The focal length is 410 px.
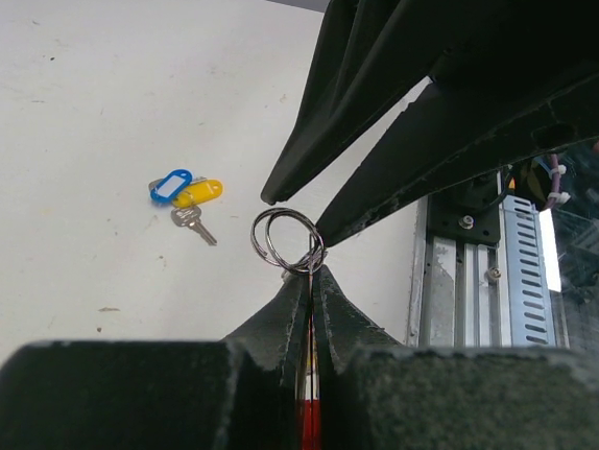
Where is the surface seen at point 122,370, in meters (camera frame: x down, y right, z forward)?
(0.012, -0.014, 0.033)

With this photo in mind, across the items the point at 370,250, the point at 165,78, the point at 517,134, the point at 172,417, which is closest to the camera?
the point at 172,417

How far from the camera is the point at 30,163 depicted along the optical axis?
0.395m

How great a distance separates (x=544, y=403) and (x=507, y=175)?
46.1 cm

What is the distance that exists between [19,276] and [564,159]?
0.556m

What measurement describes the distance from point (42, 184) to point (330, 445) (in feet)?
1.335

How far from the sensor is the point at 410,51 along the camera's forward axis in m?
0.097

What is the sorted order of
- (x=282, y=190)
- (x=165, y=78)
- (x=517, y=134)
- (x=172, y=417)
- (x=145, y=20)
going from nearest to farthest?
(x=172, y=417)
(x=517, y=134)
(x=282, y=190)
(x=165, y=78)
(x=145, y=20)

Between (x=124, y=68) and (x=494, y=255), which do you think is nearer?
(x=494, y=255)

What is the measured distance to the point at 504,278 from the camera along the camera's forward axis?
0.366 m

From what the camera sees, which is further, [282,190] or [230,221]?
[230,221]

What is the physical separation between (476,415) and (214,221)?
0.356 metres

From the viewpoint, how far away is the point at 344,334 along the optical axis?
8.3 centimetres

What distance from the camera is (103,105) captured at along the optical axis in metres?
0.446

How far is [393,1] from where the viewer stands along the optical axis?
0.123 meters

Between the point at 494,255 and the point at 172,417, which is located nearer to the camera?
the point at 172,417

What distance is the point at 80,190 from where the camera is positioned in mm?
382

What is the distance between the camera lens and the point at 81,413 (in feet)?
0.103

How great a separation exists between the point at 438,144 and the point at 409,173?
0.038 feet

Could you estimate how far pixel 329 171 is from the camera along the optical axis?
0.418m

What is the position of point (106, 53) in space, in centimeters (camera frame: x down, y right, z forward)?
(-20.6, -23.1, 49.4)

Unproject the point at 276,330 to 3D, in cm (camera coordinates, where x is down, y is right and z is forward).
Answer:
(2.2, -0.5, 8.7)

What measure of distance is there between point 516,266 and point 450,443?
0.394 m
